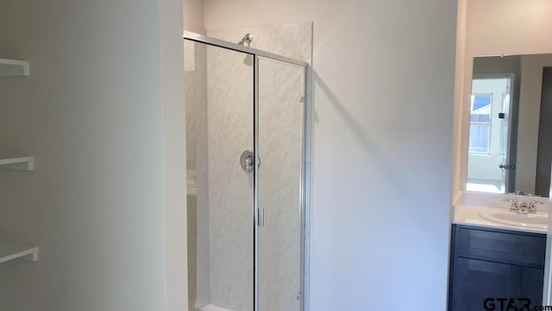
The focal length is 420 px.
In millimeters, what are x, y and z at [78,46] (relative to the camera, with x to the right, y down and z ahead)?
(-671, -370, 1419)

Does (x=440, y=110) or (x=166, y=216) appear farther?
(x=440, y=110)

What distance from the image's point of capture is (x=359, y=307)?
2832mm

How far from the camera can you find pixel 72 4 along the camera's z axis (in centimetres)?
141

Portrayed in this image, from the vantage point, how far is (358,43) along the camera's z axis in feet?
8.75

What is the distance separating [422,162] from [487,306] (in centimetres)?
98

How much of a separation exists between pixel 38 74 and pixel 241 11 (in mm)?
1753

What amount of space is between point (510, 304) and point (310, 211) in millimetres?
1343

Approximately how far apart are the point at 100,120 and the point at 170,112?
10.5 inches

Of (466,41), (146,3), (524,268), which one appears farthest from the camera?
(466,41)

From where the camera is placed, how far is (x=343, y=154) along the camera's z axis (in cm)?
277

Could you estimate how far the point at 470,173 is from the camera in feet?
10.1

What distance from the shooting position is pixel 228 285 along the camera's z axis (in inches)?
109

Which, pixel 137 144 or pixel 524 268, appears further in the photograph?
pixel 524 268

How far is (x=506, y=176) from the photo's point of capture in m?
2.98

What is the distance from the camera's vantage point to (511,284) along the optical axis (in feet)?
8.31

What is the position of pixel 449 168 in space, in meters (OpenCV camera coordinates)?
(1.03, 0.07, 2.49)

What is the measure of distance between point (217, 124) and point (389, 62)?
3.72ft

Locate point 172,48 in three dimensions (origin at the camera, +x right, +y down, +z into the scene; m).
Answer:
(-0.33, -0.34, 1.34)

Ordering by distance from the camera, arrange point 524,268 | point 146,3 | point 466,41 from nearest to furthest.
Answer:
1. point 146,3
2. point 524,268
3. point 466,41

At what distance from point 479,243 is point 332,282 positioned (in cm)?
98

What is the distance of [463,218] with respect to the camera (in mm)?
2697
